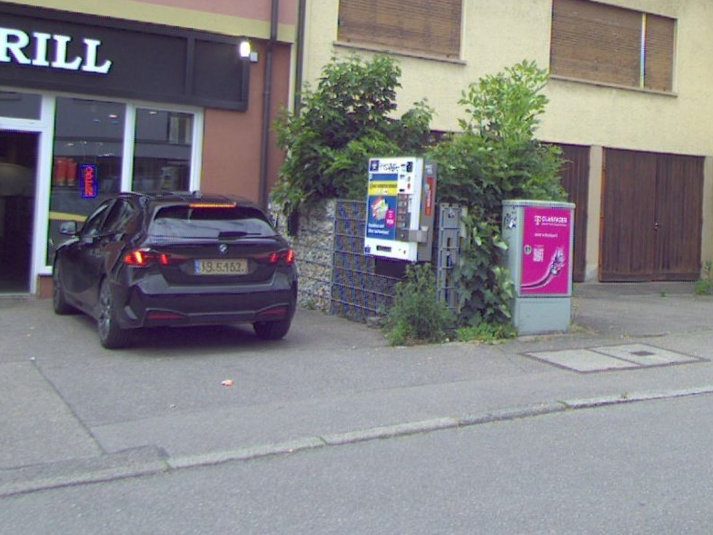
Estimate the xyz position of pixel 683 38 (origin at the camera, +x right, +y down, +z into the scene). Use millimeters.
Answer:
(6517, -4364, 17211)

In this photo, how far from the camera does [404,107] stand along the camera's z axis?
14389 mm

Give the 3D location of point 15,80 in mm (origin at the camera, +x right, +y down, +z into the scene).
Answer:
(-4411, -2335, 11635)

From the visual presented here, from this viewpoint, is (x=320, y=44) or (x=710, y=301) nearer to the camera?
(x=710, y=301)

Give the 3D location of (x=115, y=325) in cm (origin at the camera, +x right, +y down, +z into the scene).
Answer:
(-214, 48, 819)

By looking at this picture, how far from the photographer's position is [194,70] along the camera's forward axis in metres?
12.8

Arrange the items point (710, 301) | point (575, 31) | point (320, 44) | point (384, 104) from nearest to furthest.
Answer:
1. point (384, 104)
2. point (710, 301)
3. point (320, 44)
4. point (575, 31)

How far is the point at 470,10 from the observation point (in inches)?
585

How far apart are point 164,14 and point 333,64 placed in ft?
8.11

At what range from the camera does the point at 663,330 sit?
32.2 feet

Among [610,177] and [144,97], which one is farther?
[610,177]

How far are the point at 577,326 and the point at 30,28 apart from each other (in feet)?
25.6

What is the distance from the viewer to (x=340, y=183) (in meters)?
11.3

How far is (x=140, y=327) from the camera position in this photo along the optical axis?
944 centimetres

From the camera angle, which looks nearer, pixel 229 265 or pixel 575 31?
pixel 229 265

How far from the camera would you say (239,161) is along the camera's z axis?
13206 mm

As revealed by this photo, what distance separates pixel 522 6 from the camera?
50.4 feet

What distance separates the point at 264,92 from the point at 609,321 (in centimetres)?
602

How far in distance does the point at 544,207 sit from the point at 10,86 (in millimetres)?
7136

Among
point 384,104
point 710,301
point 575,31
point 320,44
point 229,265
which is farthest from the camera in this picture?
point 575,31

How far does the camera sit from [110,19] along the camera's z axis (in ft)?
39.8

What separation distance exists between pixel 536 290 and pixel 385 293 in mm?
1751

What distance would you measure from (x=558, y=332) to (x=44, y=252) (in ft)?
22.7
